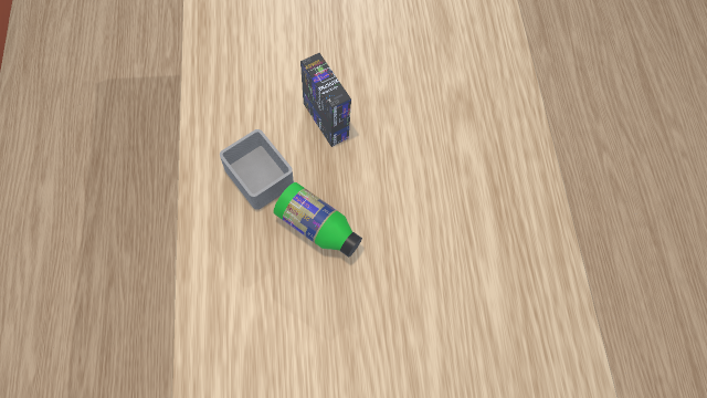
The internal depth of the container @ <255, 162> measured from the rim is 1.6 inches.
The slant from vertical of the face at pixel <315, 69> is 89 degrees.
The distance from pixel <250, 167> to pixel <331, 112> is 5.8 inches.
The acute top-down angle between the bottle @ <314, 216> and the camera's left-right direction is 36 degrees.
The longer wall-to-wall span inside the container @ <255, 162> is 2.9 inches.
